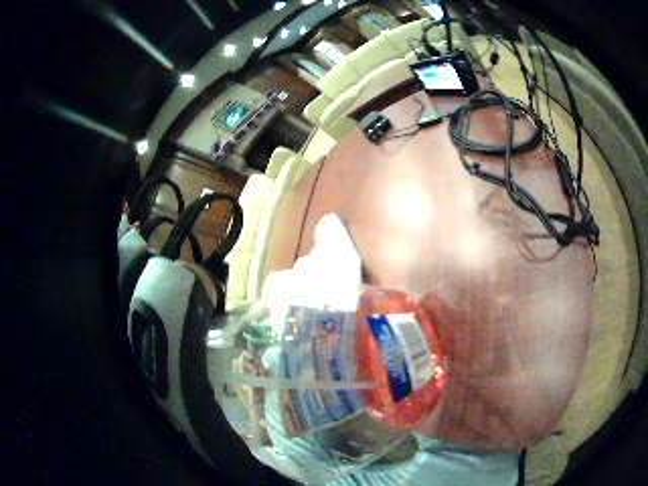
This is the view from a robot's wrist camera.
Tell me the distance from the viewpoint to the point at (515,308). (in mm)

About 125 mm from the camera.

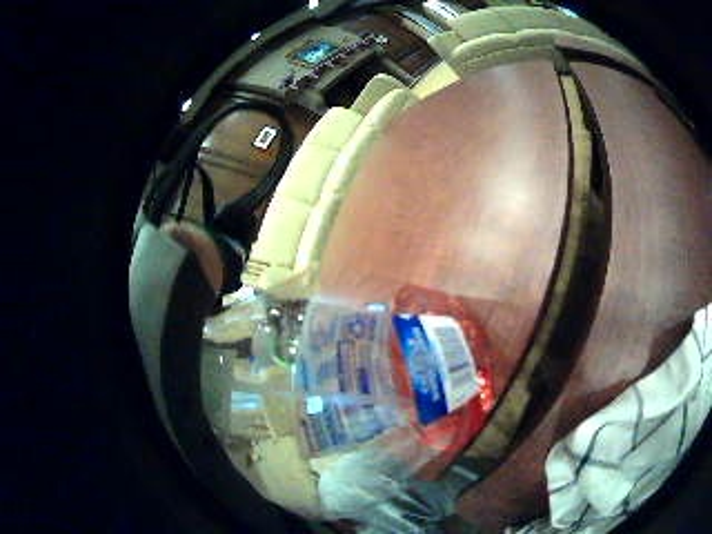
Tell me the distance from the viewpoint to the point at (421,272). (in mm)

About 202 mm from the camera.

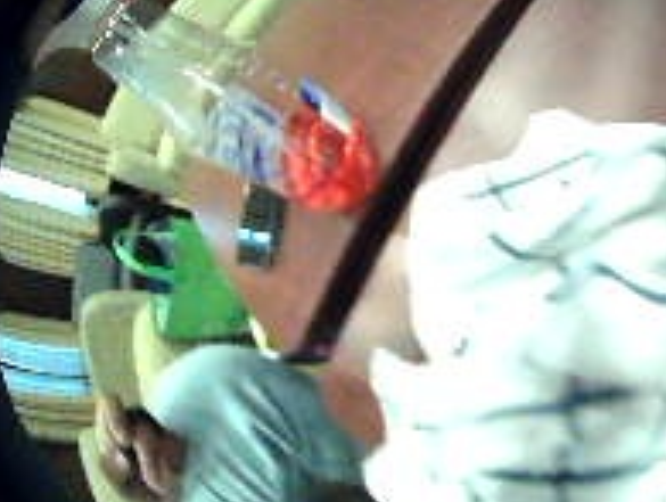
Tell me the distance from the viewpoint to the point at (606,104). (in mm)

About 100 mm from the camera.

